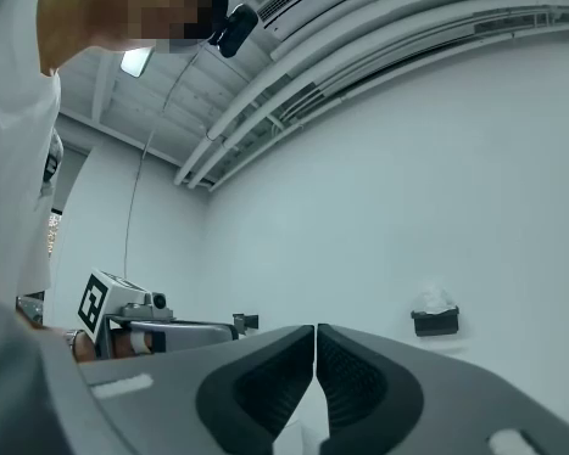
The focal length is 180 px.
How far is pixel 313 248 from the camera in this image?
104.2 centimetres

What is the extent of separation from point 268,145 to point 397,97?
1.12 meters

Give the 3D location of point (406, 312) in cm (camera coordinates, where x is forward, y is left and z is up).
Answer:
(60.3, -49.1, -34.8)

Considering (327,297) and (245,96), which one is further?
(245,96)

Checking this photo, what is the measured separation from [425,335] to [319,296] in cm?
54.3

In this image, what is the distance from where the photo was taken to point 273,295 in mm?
1163

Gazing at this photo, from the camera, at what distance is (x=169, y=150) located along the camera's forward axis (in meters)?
2.02

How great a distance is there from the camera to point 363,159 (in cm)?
97.8

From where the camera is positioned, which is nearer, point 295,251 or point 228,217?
point 295,251

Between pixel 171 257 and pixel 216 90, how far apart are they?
5.771 feet

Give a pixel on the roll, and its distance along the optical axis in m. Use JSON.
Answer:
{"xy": [433, 299], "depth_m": 0.476}

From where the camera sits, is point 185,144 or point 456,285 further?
point 185,144

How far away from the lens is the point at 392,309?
0.64m

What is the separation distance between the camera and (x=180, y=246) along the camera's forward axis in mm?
2062

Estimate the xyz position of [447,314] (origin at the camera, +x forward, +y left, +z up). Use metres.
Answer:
(0.432, -0.543, -0.294)

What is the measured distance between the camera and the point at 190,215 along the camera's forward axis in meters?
2.26

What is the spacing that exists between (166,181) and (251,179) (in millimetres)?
1183

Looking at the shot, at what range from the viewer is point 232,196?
6.660 ft
